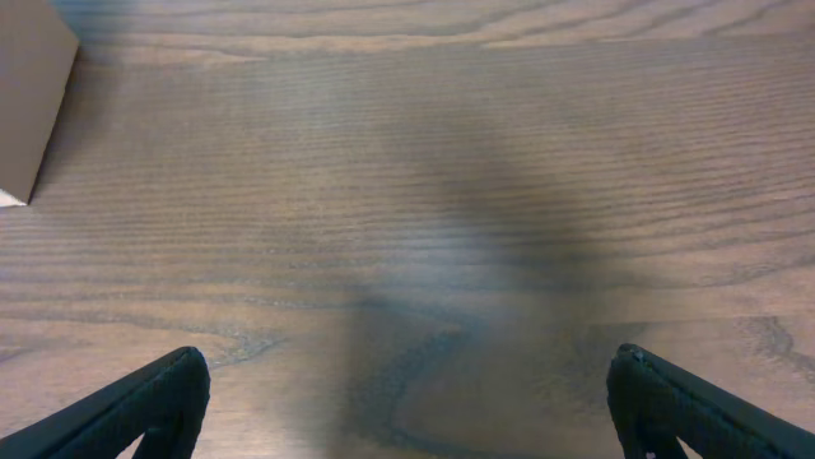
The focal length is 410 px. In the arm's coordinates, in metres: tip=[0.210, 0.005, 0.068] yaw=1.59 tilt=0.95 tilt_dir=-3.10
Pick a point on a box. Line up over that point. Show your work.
Box: pixel (38, 40)
Where the gripper would land: (412, 415)
Offset right in the picture ≈ -0.216 m
Offset up in the picture ≈ 0.196 m
Picture right, in the arm's axes = (cos(yaw), sin(yaw)) = (cos(1.59), sin(1.59)) = (-0.019, 1.000)
Picture up, in the arm's axes = (-sin(yaw), cos(yaw)) = (-1.000, -0.019)
Move = offset right * picture right + offset up * picture up = -0.216 * (-0.019, 1.000) + 0.196 * (-1.000, -0.019) = (-0.192, -0.220) m
Target = tip + move = (0.210, 0.005) + (-0.192, -0.220) = (0.018, -0.215) m
Distance to move = sqrt((-0.192)^2 + (-0.220)^2) = 0.292 m
Lined up already (within 0.02 m)? 0.292 >= 0.02, so no
